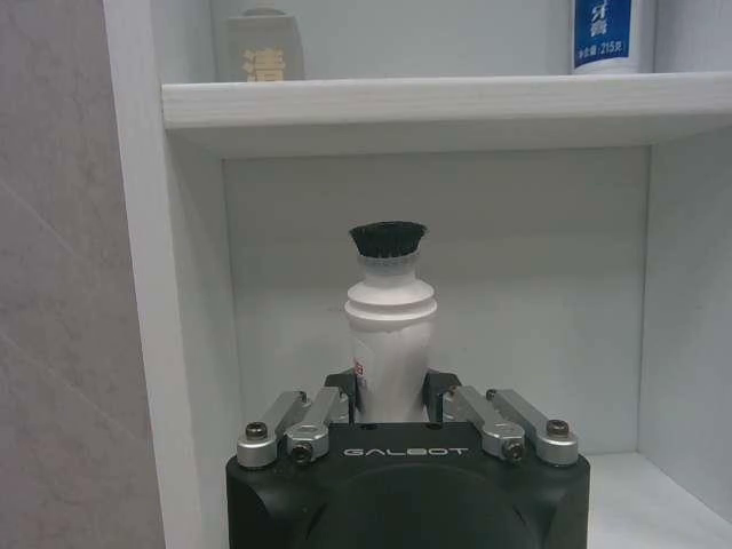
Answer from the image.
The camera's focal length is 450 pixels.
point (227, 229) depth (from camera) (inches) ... 9.9
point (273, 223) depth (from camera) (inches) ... 10.1
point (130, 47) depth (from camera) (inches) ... 6.2
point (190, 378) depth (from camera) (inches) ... 7.1
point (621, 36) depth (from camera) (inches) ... 8.5
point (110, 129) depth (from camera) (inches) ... 10.2
